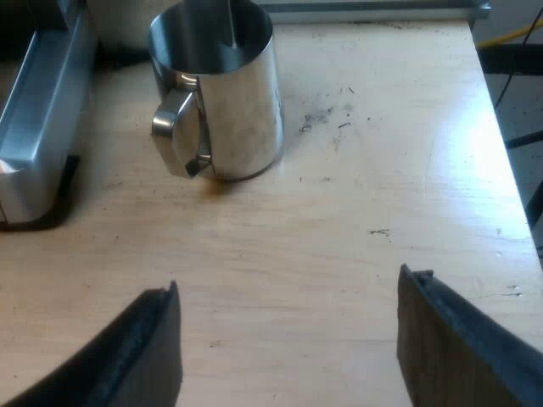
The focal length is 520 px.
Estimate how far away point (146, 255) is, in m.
0.32
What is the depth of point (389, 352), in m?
0.28
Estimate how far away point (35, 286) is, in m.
0.31
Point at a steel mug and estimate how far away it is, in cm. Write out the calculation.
Position in the image: (217, 122)
Edge pixels: (160, 91), (279, 87)
Size in pixels = √((279 - 160)² + (91 - 87)²) = 119 px
True size ≈ 7.3 cm
Depth = focal length · true size / size in pixels = 520 · 7.3 / 119 = 31.9 cm
